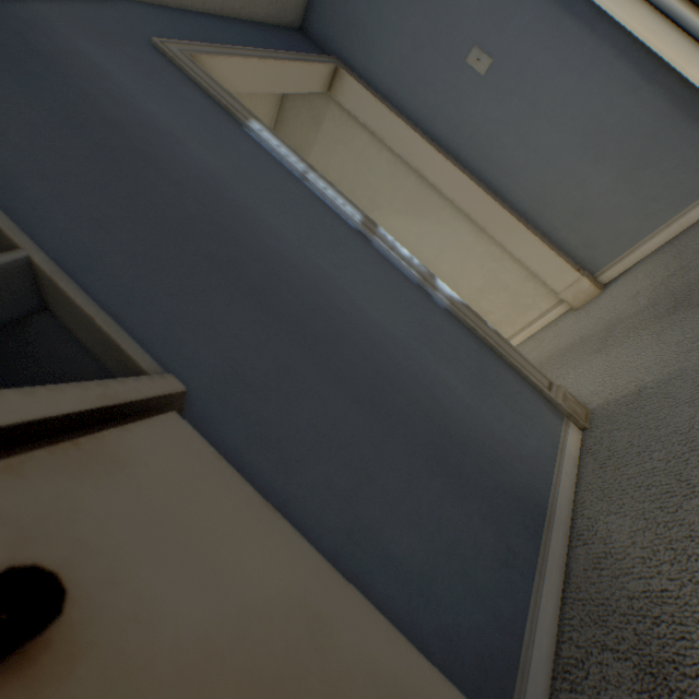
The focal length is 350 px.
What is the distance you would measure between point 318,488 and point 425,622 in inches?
12.6

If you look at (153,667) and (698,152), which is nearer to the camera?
(153,667)

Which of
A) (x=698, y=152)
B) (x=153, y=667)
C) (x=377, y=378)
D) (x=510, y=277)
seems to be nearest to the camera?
(x=153, y=667)

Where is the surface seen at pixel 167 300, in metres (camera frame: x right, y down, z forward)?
(-0.42, -0.11, 0.80)

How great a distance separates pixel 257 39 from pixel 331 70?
0.48m

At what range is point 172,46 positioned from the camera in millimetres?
1396

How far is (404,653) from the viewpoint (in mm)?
465

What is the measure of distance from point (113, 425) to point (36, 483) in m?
0.15

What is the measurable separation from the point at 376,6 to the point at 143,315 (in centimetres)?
233

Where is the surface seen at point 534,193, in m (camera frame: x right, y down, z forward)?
(1.08, -0.91, 2.04)

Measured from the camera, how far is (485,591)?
0.76 metres

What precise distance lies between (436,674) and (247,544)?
0.33m

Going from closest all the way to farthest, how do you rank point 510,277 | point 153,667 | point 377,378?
point 153,667, point 377,378, point 510,277

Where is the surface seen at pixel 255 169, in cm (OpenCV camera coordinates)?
(-33, -63, 122)

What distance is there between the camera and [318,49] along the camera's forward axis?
222 centimetres

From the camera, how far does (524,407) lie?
117 cm

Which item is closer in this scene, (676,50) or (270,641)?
(270,641)

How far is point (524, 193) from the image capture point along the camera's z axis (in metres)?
2.07

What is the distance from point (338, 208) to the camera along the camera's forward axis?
1307 millimetres

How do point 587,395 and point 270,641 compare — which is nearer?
point 270,641

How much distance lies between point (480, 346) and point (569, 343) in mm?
940

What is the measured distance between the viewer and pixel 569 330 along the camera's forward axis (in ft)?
6.54

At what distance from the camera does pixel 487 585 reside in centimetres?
77
